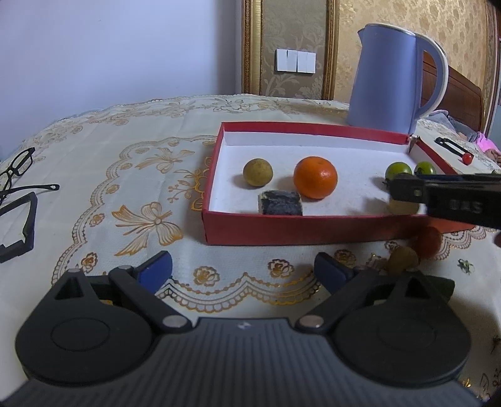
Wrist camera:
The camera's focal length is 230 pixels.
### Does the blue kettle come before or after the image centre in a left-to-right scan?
After.

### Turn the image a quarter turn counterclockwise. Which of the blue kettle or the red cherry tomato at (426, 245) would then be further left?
The blue kettle.

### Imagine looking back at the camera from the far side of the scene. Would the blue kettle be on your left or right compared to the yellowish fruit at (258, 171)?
Left.

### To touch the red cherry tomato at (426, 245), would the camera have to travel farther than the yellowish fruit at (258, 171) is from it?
No.

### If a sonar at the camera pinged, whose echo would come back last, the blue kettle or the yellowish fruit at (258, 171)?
The blue kettle.

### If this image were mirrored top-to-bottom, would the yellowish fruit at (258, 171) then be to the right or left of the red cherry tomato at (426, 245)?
Left.

